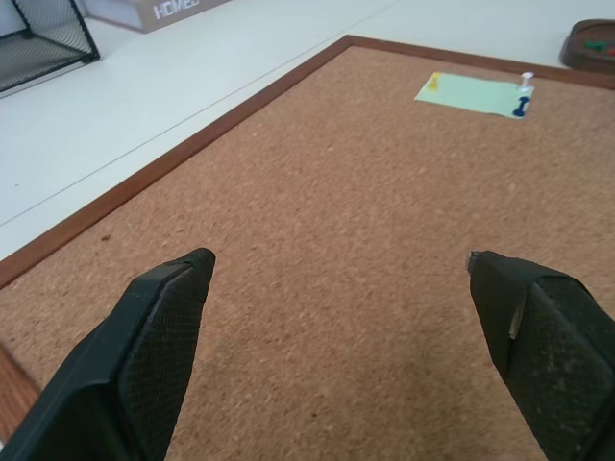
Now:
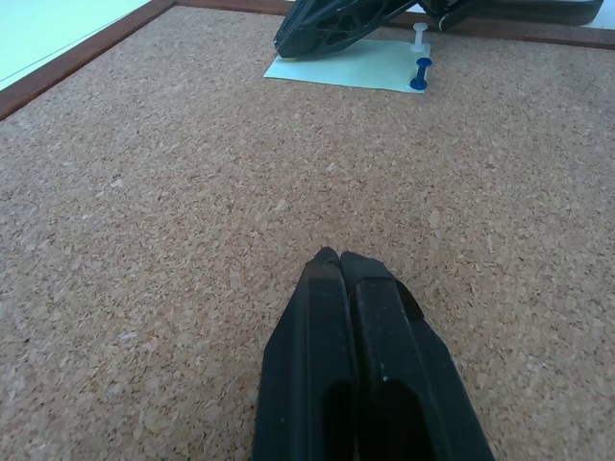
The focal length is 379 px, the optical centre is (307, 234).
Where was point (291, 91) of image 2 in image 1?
[431, 110]
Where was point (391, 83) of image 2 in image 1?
[500, 110]
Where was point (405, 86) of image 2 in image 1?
[508, 114]
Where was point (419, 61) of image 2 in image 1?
[521, 99]
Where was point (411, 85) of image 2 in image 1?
[513, 113]
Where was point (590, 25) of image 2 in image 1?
out of view
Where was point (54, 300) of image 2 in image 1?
[306, 196]
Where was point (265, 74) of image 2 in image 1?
[415, 98]
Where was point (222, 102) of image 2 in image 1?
[387, 112]
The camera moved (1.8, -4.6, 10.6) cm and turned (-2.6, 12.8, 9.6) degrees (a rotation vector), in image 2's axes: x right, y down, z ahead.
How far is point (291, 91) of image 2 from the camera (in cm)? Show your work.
Match in image 1: (431, 110)
Lens distortion: small
With the camera's turn undone = (431, 110) rotated by (2.6, -12.8, -9.6) degrees = (321, 84)
Parallax in x = 321 - 291 = 30 px
Pixels from centre = 321 - 307 = 14 px
Depth = (focal length * move right - pixels from centre * move ahead) / parallax = (379 * 1.8 - 14 * 10.6) / 30 = (682.2 - 148.4) / 30 = 533.8 / 30 = 17.8 cm
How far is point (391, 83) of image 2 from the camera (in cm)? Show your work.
Match in image 1: (500, 110)
Lens distortion: small
With the camera's turn undone = (500, 110) rotated by (2.6, -12.8, -9.6) degrees = (383, 79)
Parallax in x = 383 - 391 = -8 px, too small to triangulate
Estimated depth ~ 17.3 cm
